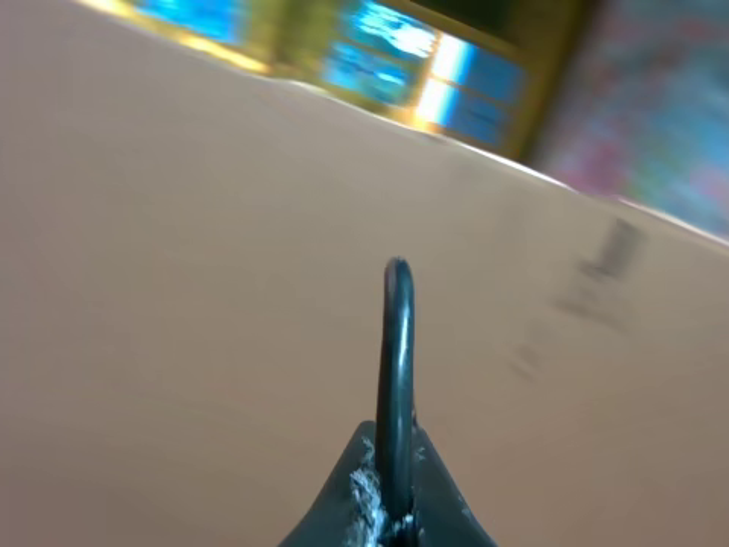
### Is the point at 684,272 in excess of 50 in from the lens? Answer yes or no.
no

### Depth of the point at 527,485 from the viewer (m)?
The distance between the lens and the point at 527,485 is 0.665 m.

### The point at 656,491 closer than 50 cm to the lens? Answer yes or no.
no

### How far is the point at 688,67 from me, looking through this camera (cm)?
The camera sees the point at 688,67 at a depth of 122.3 cm.

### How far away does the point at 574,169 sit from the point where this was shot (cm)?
The point at 574,169 lies at roughly 161.7 cm from the camera.

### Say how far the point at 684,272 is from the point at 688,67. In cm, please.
The vector from the point at 684,272 to the point at 688,67 has a length of 97.0 cm.

